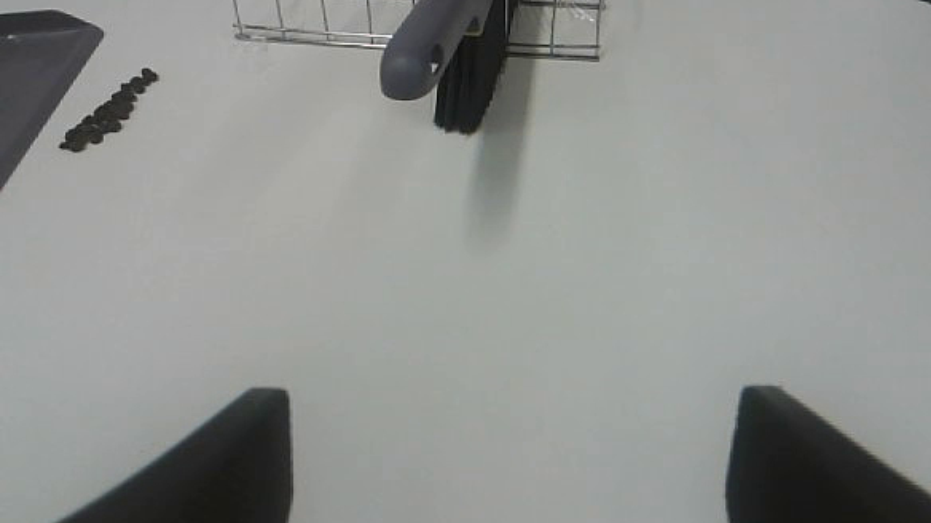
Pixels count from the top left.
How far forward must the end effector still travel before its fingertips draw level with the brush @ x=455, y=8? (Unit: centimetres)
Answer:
approx. 37.5 centimetres
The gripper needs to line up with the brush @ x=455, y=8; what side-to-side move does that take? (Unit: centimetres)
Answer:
left by 2.4 centimetres
